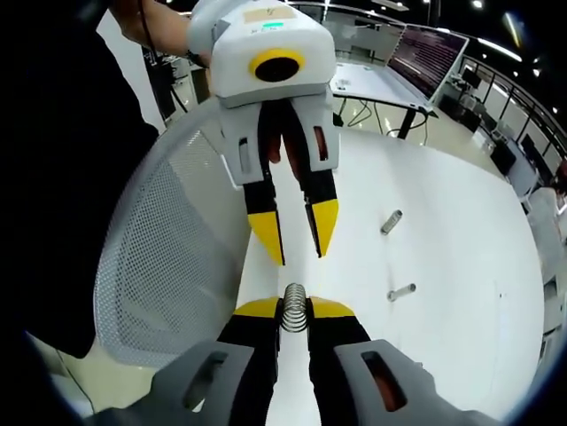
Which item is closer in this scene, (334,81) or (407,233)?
(407,233)

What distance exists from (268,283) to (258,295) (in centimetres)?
2.3

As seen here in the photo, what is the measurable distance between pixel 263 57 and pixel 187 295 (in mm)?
249

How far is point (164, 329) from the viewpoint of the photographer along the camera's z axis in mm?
138

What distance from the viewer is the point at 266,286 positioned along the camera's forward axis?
0.250 metres

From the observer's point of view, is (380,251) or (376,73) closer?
(380,251)

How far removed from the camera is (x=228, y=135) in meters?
0.120

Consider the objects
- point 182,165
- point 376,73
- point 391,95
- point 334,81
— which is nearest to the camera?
point 182,165

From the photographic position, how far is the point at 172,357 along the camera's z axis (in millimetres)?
124

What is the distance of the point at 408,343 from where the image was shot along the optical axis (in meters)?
0.192

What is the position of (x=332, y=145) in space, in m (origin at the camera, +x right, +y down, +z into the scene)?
(0.031, -0.052, 0.127)

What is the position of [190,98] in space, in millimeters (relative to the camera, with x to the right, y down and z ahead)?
(-1688, -1982, 2374)

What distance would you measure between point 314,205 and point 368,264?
186 millimetres

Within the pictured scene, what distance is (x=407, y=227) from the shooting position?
30.1 cm

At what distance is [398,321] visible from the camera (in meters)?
0.213

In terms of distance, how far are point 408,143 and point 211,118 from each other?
21.10 inches

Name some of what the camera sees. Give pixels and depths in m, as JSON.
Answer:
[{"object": "spring", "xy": [295, 316], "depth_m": 0.107}]

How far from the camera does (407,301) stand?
0.752 feet
